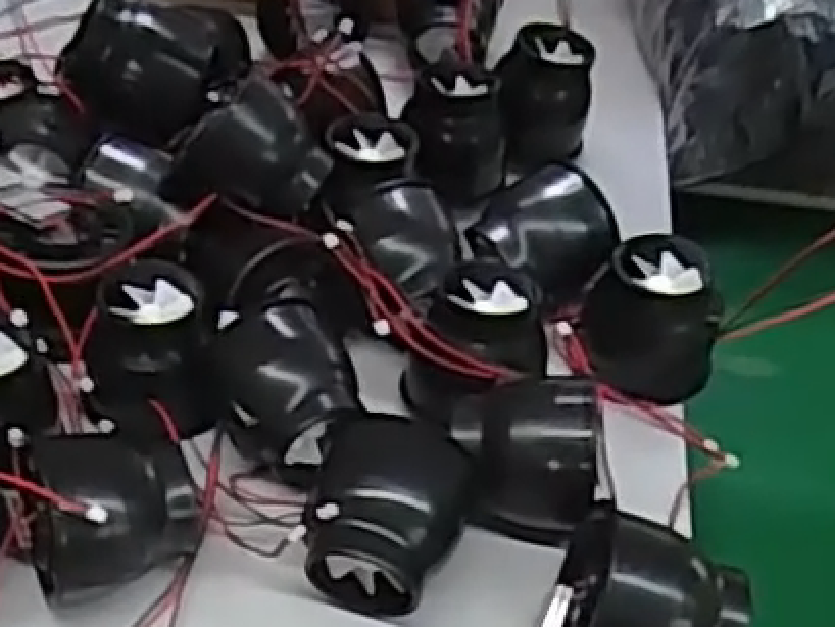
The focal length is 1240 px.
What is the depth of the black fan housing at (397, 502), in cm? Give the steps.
Edge pixels: (387, 415), (387, 617)
True size ≈ 6.9 cm
Apparent size = 617 - 415 = 202 px
Distance from the camera = focal length * true size / apparent size = 1240 * 6.9 / 202 = 42.4 cm
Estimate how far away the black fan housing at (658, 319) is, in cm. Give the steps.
Edge pixels: (656, 233), (656, 405)
True size ≈ 6.9 cm
Apparent size = 405 - 233 = 172 px
Distance from the camera = focal length * true size / apparent size = 1240 * 6.9 / 172 = 49.7 cm
